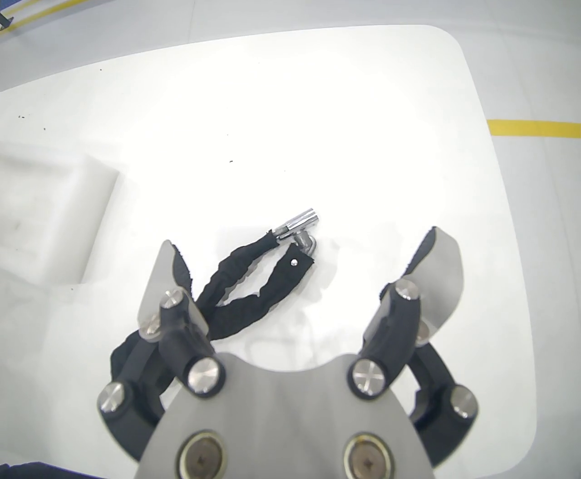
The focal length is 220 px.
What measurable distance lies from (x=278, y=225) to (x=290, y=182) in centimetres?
5.5

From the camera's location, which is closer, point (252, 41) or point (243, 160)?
point (243, 160)

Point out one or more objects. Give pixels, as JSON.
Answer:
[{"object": "chain", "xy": [267, 297]}, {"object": "foam block", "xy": [46, 226]}]

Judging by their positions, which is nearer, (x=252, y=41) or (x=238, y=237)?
(x=238, y=237)

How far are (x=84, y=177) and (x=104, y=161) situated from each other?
0.062 meters

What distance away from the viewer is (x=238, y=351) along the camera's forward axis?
23.5cm

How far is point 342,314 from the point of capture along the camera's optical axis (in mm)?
236

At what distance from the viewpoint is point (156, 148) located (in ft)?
0.945

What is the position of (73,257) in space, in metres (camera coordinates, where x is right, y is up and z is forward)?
(-0.260, -0.032, 0.244)

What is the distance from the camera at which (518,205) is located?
0.991 meters

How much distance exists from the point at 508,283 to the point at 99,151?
0.547 metres

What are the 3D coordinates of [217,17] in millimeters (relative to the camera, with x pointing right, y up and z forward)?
(-477, 1388, 1321)

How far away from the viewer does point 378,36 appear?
11.90 inches

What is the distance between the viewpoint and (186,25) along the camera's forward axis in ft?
4.361

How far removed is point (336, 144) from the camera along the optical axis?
0.274 metres

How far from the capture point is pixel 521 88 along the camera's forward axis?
43.52 inches

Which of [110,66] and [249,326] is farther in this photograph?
[110,66]

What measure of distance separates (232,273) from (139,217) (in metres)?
0.153
